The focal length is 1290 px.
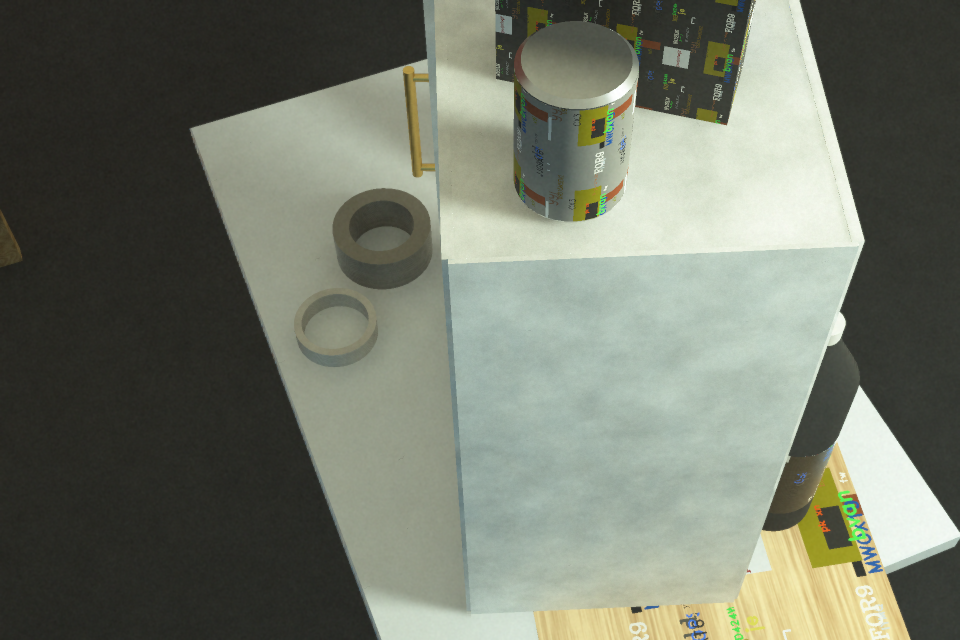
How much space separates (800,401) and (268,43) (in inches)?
78.11

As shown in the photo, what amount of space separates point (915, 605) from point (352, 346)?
1.05 meters

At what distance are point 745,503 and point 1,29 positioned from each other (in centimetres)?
221.4

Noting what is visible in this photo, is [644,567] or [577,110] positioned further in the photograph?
[644,567]

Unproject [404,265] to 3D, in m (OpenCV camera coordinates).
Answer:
(-0.087, -0.063, 1.483)

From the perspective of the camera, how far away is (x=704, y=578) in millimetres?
1226

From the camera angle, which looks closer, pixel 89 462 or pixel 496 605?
pixel 496 605

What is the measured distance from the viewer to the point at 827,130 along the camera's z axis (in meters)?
0.87

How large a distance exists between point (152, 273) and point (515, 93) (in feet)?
5.62

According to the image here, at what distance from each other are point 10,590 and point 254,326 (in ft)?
1.96

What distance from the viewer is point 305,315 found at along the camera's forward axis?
4.817ft

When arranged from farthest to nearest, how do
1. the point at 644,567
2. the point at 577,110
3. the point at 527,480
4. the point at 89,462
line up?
the point at 89,462, the point at 644,567, the point at 527,480, the point at 577,110

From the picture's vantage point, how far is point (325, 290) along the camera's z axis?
4.853 feet

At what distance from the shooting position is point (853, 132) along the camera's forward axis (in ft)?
8.32

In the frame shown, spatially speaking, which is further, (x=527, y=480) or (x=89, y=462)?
(x=89, y=462)

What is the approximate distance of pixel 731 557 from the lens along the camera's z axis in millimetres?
1190

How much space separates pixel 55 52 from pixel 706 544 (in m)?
2.04

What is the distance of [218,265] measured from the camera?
7.792 feet

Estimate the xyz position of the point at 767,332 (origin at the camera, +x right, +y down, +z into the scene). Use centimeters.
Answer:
(19.8, 0.9, 89.0)

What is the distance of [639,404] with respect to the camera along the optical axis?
96.2cm

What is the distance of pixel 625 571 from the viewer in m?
1.21

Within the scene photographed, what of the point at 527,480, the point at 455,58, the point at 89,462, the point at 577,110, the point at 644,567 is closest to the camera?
the point at 577,110

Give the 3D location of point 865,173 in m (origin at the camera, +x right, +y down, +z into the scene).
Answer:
(0.739, -0.281, 2.473)
